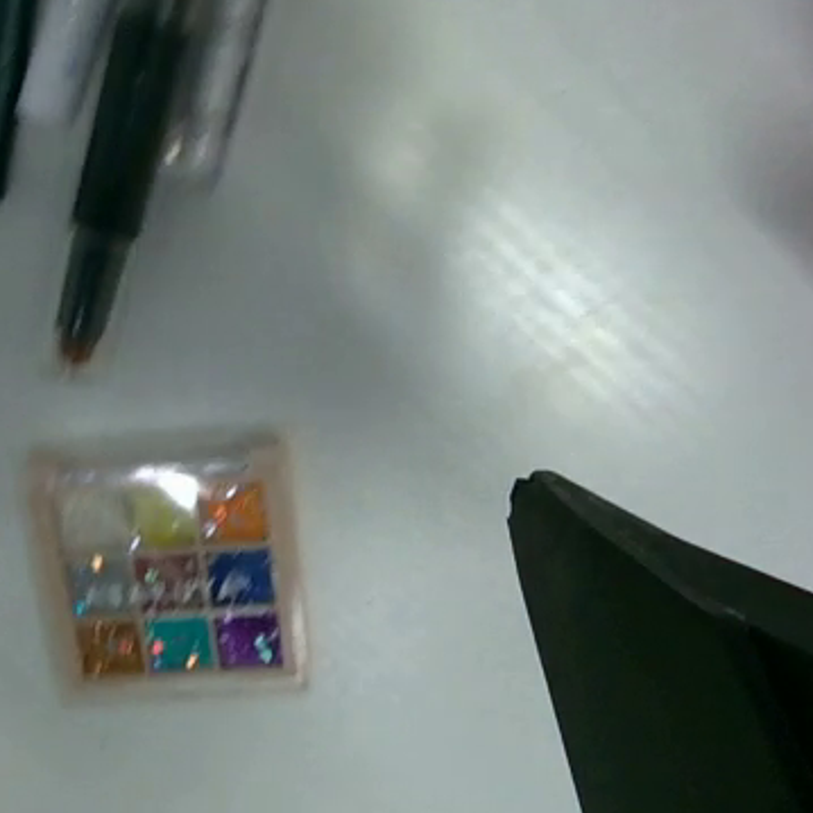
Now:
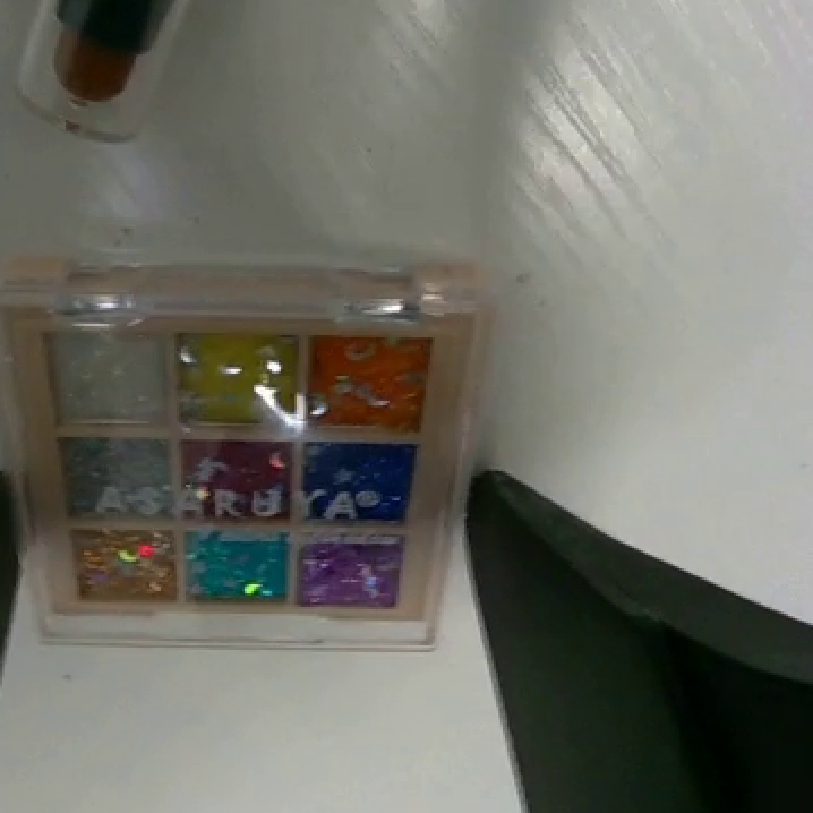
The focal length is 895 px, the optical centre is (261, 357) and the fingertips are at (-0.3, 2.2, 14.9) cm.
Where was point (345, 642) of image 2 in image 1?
[254, 691]
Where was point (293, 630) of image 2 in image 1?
[222, 686]
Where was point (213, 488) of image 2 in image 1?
[154, 587]
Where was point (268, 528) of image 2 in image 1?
[193, 614]
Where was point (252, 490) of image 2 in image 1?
[178, 587]
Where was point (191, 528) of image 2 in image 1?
[147, 618]
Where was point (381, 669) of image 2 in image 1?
[285, 717]
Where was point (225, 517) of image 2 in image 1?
[164, 606]
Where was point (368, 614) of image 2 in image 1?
[263, 670]
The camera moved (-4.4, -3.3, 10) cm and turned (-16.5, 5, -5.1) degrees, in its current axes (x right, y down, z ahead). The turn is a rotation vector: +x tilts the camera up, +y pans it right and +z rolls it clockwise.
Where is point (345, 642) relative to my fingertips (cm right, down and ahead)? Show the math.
Match in image 1: (254, 691)
Lens distortion: small
Corrected for the turn = (254, 691) rotated by (16.5, -5, 5.1) degrees = (161, 415)
Parallax in y = 415 − 642 = -227 px
Pixels from centre = 415 − 357 = 58 px
Depth = (focal length × move down − pixels from centre × move ahead) / parallax = (895 × (-3.3) − 58 × 10) / (-227) = (-2953.5 − 580) / (-227) = -3533.5 / (-227) = 15.6 cm
Right of the camera = (x − centre x) × depth / focal length = (345 − 261) × 15.6 / 895 = 1.5 cm
Down from the camera = (y − centre y) × depth / focal length = (642 − 357) × 15.6 / 895 = 5.0 cm
Offset = (right, down, depth) − fingertips = (1.5, 5.0, 15.6) − (-0.3, 2.2, 14.9) = (1.8, 2.8, 0.7) cm
Between the fingers? no
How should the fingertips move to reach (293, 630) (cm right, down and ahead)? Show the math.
Match in image 1: (222, 686)
Lens distortion: small
Corrected for the turn = (222, 686) rotated by (16.5, -5, 5.1) degrees = (131, 409)
Parallax in y = 409 − 630 = -221 px
Pixels from centre = 409 − 357 = 52 px
Depth = (focal length × move down − pixels from centre × move ahead) / parallax = (895 × (-3.3) − 52 × 10) / (-221) = (-2953.5 − 520) / (-221) = -3473.5 / (-221) = 15.7 cm
Right of the camera = (x − centre x) × depth / focal length = (293 − 261) × 15.7 / 895 = 0.6 cm
Down from the camera = (y − centre y) × depth / focal length = (630 − 357) × 15.7 / 895 = 4.8 cm
Offset = (right, down, depth) − fingertips = (0.6, 4.8, 15.7) − (-0.3, 2.2, 14.9) = (0.9, 2.6, 0.8) cm
Between the fingers? no
